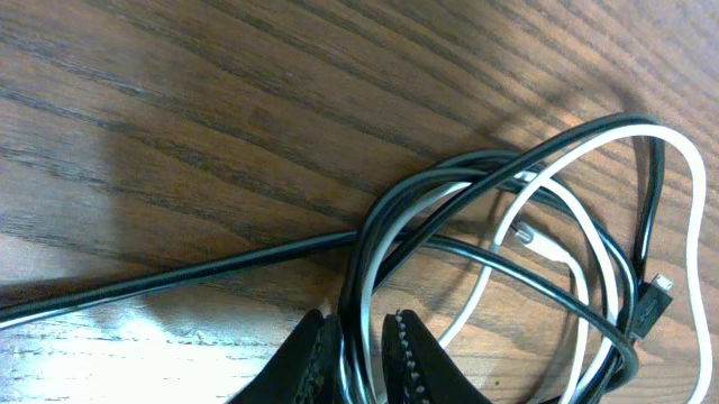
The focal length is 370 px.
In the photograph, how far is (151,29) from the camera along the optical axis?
0.239 feet

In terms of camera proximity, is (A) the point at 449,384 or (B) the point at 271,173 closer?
(A) the point at 449,384

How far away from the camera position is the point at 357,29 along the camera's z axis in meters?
0.09

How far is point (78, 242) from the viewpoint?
78 mm

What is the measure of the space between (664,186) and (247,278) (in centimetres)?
17.2

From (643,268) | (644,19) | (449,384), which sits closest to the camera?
(449,384)

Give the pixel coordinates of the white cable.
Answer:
(698,181)

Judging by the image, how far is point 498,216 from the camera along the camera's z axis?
0.12 m

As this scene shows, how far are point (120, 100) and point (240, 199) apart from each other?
0.03m

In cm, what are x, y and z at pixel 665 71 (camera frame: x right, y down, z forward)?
(11.4, -4.9, 13.5)

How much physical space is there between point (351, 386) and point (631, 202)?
0.438ft

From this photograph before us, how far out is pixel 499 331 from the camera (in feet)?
0.45

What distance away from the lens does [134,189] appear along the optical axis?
7.9 cm

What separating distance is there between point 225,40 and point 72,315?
0.07 m

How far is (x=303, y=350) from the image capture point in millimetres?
70

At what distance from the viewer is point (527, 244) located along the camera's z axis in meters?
0.13

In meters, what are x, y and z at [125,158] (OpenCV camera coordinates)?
(-0.050, -0.009, 0.077)

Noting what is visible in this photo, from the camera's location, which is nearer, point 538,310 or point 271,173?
point 271,173
